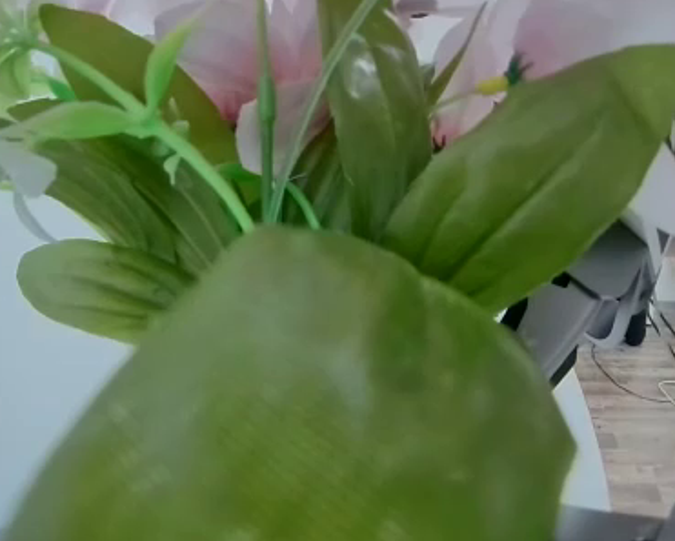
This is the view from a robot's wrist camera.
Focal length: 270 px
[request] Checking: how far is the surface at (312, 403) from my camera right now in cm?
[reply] About 6 centimetres
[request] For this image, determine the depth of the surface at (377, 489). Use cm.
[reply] About 5 centimetres
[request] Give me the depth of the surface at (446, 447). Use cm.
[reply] About 6 centimetres
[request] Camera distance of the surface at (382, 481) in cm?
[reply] About 5 centimetres
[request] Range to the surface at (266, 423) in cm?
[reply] About 6 centimetres
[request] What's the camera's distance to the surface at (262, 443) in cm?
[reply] About 5 centimetres
